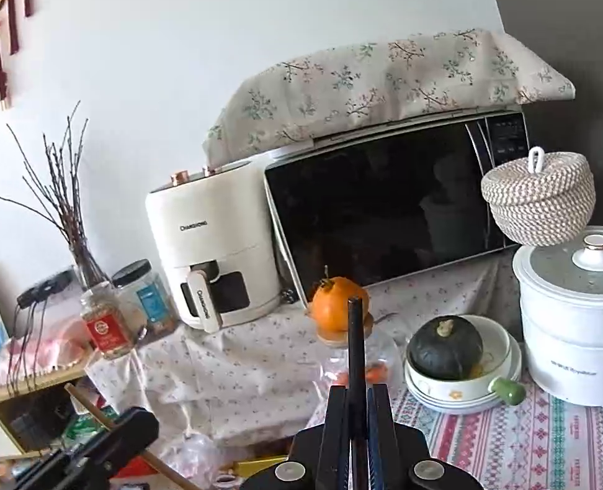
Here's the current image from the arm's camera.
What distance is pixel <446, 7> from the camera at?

764 mm.

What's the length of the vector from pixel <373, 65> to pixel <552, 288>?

394 mm.

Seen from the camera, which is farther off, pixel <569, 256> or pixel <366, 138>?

Pixel <366, 138>.

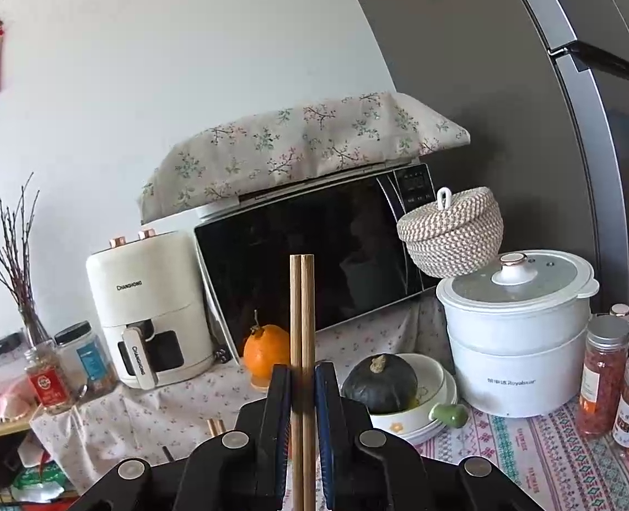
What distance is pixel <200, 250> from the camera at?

533 mm.

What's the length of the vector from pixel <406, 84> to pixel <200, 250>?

726 mm.

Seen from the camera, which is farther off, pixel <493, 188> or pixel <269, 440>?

Pixel <493, 188>.

